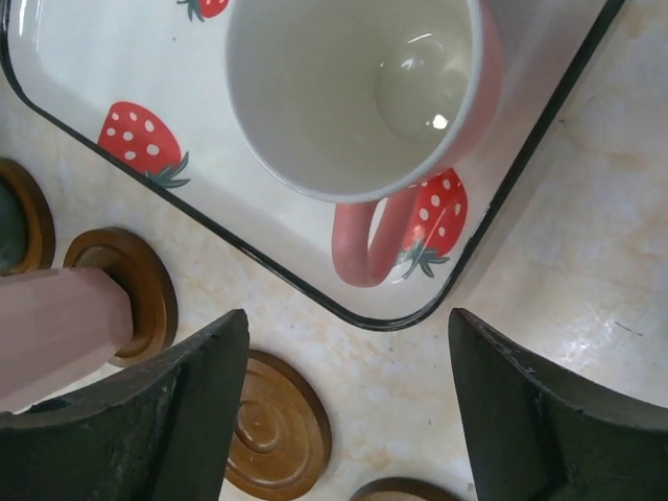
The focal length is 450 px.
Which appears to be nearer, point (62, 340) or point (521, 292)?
point (521, 292)

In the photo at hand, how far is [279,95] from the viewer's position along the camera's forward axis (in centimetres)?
17.8

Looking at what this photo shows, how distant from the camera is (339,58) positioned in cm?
20.3

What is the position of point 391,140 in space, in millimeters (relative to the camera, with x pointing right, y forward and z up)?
(29, 224, 55)

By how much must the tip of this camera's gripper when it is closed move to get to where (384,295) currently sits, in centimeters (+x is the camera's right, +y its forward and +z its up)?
(2.3, 10.1, -0.4)

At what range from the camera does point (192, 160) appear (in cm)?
29.2

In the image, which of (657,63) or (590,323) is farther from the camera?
(590,323)

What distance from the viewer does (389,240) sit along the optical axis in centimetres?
18.6

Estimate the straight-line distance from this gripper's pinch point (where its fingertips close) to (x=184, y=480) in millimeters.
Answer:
72

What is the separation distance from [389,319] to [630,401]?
0.17m

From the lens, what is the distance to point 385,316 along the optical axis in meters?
0.24

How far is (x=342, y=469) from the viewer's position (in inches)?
11.68

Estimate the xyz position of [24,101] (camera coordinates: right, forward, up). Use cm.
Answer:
(-21.8, 32.9, 10.5)

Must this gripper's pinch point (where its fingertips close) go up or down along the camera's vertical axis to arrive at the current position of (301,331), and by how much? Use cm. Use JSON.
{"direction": "down", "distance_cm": 3.0}

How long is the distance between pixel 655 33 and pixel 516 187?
0.08 meters

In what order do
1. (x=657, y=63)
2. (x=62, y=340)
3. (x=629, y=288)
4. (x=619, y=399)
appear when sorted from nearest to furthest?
(x=619, y=399) → (x=657, y=63) → (x=629, y=288) → (x=62, y=340)

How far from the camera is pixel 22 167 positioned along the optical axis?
0.38 metres

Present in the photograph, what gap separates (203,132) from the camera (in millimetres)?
284

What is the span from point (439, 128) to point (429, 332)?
10.9 centimetres

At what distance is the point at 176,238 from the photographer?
318 millimetres

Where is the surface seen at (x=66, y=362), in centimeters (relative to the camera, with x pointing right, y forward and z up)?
(-16.4, 28.4, -6.9)

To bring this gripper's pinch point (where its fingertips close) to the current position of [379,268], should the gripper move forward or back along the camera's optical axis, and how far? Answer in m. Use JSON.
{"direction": "forward", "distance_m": 0.029}

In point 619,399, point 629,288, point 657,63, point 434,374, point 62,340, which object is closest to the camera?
point 619,399

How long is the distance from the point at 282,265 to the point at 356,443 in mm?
124

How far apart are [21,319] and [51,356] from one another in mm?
27

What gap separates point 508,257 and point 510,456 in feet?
0.48

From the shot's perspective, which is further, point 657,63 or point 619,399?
point 657,63
